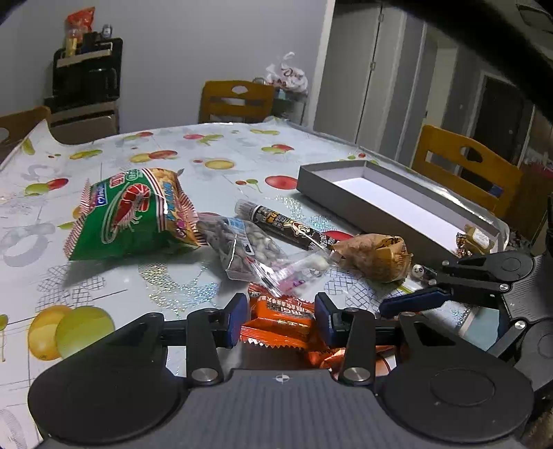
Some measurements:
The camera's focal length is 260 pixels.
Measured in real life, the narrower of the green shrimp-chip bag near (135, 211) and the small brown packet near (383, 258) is the small brown packet.
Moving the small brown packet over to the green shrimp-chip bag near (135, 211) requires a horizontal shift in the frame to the left.
